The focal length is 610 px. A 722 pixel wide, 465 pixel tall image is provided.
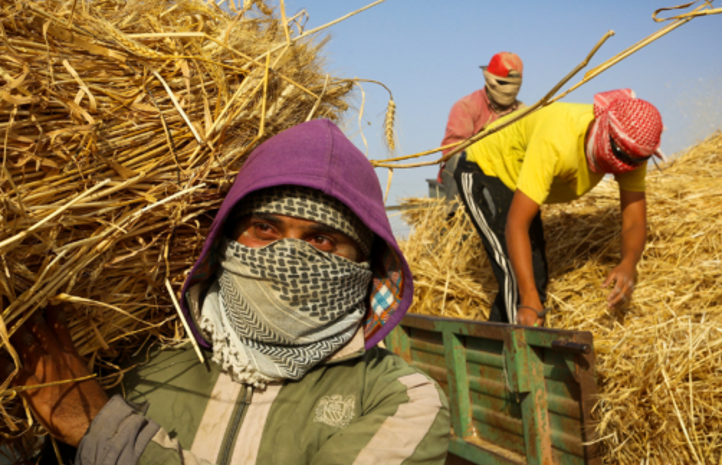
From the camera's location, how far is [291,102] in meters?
1.69

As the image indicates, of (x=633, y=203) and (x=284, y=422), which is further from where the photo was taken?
(x=633, y=203)

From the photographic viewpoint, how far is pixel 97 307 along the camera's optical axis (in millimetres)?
1404

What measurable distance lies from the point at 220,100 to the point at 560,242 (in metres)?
3.67

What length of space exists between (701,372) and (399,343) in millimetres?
1955

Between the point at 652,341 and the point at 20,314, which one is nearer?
the point at 20,314

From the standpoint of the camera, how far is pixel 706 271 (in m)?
3.57

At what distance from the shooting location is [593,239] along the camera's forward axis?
4.55 meters

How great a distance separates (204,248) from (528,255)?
2.38m

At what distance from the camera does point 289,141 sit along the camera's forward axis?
4.85 ft

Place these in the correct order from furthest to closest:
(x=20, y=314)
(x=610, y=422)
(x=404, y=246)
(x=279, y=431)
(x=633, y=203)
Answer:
(x=404, y=246) > (x=633, y=203) > (x=610, y=422) > (x=279, y=431) > (x=20, y=314)

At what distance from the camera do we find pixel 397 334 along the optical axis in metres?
4.14

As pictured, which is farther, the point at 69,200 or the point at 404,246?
the point at 404,246

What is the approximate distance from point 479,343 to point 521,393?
0.40 metres

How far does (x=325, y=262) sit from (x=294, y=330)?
0.18m

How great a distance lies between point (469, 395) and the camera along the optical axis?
348 centimetres

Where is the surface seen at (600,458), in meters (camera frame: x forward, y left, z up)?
(2.57, -0.98, -0.92)

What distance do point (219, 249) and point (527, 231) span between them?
2251 mm

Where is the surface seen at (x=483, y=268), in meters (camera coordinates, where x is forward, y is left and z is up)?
(4.83, -0.95, -0.28)

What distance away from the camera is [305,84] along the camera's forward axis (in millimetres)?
1770

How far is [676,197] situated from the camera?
464 cm

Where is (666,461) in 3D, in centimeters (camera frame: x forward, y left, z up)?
(239, -115, -86)

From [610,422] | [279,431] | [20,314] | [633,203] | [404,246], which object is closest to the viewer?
[20,314]
